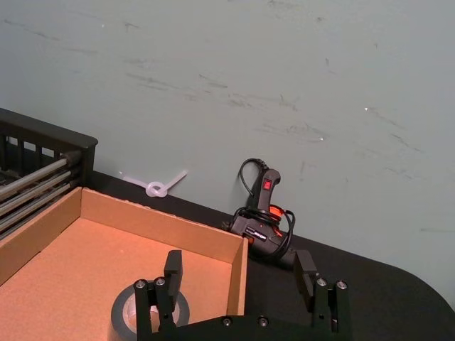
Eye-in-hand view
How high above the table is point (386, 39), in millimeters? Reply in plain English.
Its height is 275 mm.
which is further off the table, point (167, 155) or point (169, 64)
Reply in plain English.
Point (169, 64) is higher.
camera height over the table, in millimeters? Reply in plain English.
It's 223 mm up.
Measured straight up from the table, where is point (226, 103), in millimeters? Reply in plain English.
Its height is 156 mm.
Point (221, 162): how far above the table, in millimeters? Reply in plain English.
It's 77 mm up.
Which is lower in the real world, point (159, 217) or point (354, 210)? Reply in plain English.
Point (159, 217) is lower.
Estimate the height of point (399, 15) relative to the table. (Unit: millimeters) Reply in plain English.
It's 300 mm up.
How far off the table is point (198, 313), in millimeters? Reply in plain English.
Its height is 0 mm.
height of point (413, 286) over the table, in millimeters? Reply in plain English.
It's 0 mm up.
